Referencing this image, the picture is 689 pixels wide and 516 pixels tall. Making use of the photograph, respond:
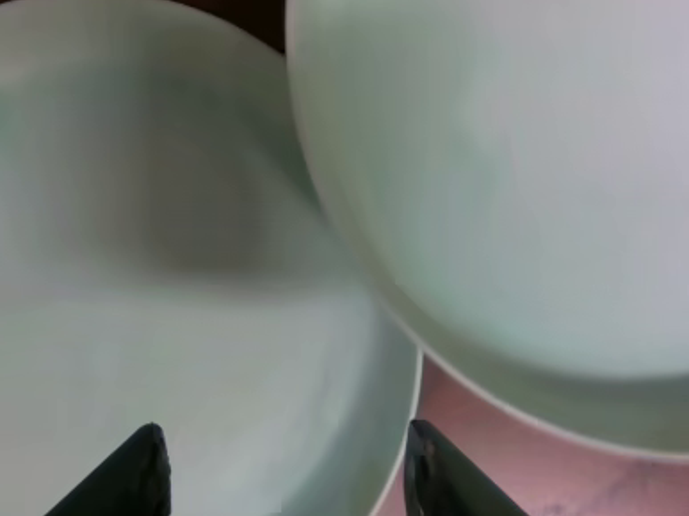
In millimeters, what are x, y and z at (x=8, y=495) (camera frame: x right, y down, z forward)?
(-107, 76, 172)

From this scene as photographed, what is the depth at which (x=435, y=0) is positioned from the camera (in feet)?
0.538

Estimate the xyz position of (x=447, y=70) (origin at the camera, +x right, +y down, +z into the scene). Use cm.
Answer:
(2.8, -5.2, 16.5)

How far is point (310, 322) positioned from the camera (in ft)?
0.556

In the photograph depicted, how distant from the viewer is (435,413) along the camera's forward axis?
0.171 meters

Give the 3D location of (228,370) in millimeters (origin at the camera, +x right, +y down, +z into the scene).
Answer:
(-35, 34, 170)

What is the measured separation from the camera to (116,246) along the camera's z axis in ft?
0.555

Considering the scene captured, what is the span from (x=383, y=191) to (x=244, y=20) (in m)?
0.065

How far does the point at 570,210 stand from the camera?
0.547 feet

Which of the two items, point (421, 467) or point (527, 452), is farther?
point (527, 452)

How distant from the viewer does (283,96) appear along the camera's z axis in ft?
0.534

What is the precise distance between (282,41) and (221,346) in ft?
0.299

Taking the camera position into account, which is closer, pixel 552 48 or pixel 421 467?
pixel 421 467

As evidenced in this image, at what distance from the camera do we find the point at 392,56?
163mm

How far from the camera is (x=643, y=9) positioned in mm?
165

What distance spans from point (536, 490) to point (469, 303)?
0.058m

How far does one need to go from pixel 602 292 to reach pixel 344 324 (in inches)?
2.81

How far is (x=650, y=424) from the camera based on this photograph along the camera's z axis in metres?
0.156

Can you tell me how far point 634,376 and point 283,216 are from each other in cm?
10.6

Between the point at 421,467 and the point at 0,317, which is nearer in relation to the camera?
the point at 421,467
